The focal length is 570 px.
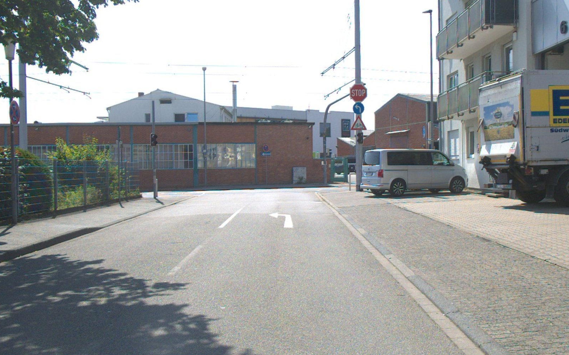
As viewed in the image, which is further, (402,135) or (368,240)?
(402,135)

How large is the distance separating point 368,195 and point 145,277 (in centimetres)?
1812

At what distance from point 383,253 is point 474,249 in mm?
1530

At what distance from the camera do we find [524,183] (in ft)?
51.5

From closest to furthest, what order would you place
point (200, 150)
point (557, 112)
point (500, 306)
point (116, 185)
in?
point (500, 306)
point (557, 112)
point (116, 185)
point (200, 150)

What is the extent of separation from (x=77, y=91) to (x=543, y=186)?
86.7 feet

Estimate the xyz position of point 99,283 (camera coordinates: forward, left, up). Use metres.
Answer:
(7.66, 2.43, -1.33)

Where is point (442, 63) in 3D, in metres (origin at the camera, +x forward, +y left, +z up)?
(30.14, -8.44, 5.80)

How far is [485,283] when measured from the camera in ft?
22.9

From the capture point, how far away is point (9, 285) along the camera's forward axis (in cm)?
782

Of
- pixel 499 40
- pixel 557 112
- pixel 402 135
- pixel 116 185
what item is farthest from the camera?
pixel 402 135

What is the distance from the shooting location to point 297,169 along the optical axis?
162 ft

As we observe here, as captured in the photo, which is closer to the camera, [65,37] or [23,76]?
[65,37]

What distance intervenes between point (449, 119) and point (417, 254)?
21.1m

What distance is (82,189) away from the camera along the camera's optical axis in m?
20.8

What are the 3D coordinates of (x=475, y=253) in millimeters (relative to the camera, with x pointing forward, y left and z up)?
(9200, -3091, -1175)

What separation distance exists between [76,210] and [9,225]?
455cm

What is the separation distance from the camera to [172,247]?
10844mm

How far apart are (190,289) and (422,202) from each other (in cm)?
1424

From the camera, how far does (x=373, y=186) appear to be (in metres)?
24.0

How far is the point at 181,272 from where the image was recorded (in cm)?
828

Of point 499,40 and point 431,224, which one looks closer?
point 431,224

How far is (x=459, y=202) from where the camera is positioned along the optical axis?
61.6ft
